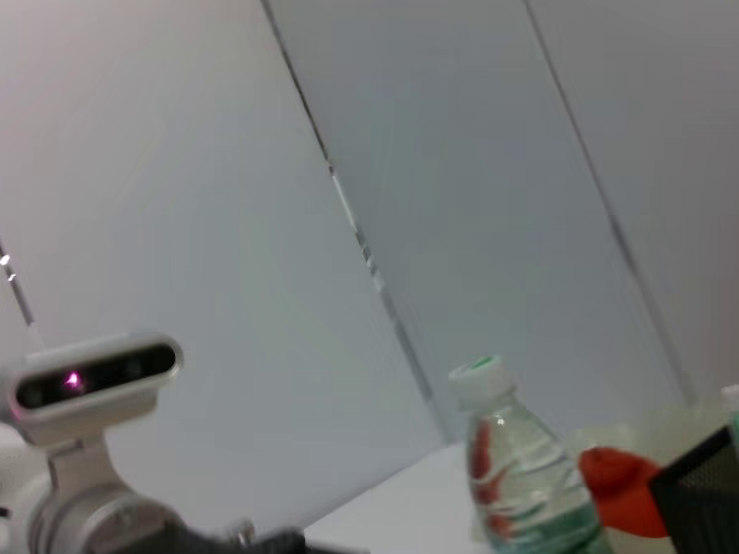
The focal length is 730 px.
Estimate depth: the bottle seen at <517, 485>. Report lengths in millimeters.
Maybe 367 millimeters.
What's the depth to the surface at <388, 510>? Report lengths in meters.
Roughly 0.795 meters.
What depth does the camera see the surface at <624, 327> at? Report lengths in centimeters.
The depth is 65.4 centimeters.
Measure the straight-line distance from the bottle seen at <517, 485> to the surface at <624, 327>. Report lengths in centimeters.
Roughly 33.0 centimeters.
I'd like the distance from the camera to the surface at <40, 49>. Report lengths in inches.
Estimated at 33.1 inches.
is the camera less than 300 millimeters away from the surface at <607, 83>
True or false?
False.
